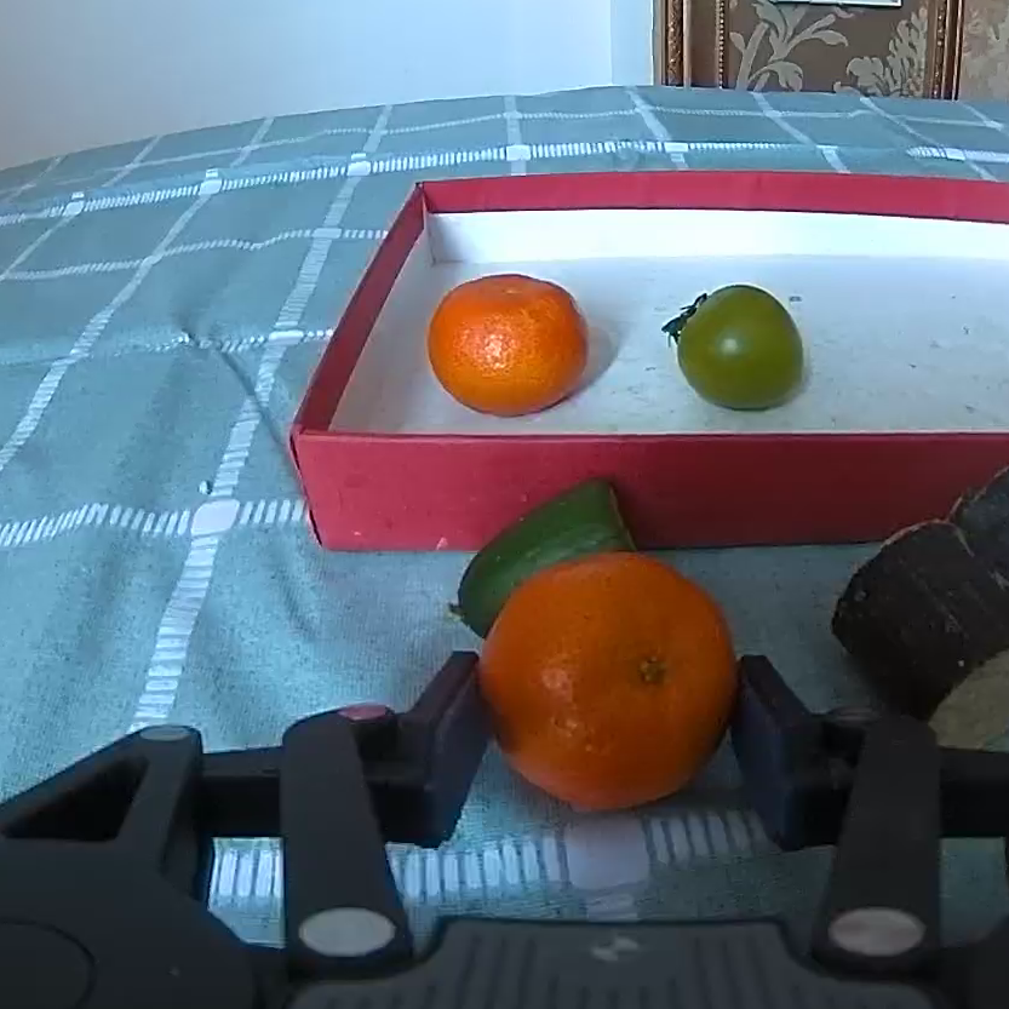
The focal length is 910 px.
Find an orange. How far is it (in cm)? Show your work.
Location: (607, 658)
Endpoints: (579, 558), (640, 804)
Size in pixels = √((640 - 579)² + (804 - 558)²) = 253 px
Real size ≈ 4.1 cm
Distance from the camera = focal length × real size / size in pixels = 910 × 4.1 / 253 = 14.7 cm
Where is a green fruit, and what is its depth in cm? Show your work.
Location: (741, 351)
Endpoints: (715, 291), (763, 409)
Size in pixels = √((763 - 715)² + (409 - 291)²) = 127 px
Real size ≈ 3.5 cm
Distance from the camera = focal length × real size / size in pixels = 910 × 3.5 / 127 = 25.1 cm
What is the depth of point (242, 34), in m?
0.734
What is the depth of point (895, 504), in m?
0.199
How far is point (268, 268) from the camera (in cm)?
35.7
